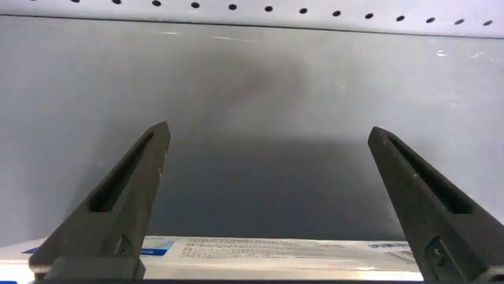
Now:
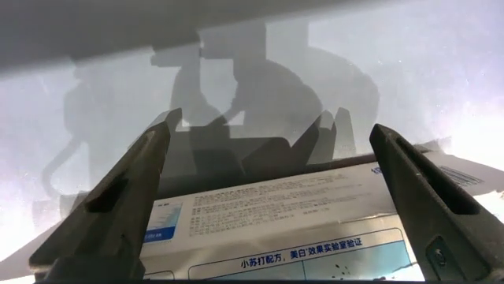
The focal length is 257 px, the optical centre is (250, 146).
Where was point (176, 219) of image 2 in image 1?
moved
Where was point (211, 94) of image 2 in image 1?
out of view
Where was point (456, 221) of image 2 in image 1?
on the gripper
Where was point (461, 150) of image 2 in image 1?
out of view
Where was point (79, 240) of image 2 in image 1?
on the gripper
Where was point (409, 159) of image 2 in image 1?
on the gripper
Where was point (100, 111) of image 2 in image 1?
out of view
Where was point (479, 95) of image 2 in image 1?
out of view
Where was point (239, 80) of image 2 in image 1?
out of view
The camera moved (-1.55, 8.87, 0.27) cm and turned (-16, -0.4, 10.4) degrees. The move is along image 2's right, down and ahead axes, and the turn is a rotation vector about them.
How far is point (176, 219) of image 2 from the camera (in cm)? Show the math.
Match in image 1: it moved, so can't triangulate
Estimated depth ≈ 12.5 cm
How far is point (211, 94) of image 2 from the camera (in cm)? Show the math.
Match in image 1: out of view, so can't triangulate
Estimated depth ≈ 14.8 cm
